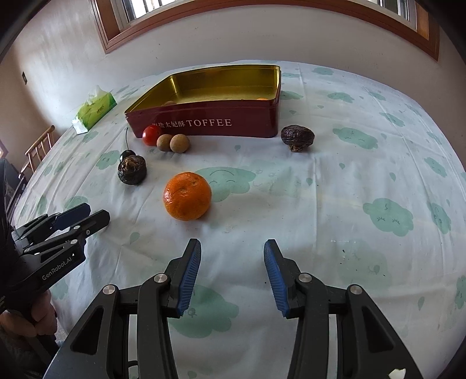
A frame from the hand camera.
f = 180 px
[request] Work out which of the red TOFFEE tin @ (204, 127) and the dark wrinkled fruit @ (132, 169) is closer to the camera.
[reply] the dark wrinkled fruit
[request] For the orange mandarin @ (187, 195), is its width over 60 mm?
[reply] no
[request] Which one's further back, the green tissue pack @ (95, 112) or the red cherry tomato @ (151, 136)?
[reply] the green tissue pack
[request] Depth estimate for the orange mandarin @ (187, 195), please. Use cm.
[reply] 13.9 cm
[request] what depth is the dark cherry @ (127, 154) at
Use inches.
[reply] 8.0 in
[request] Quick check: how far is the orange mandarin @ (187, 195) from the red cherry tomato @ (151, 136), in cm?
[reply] 13.9 cm
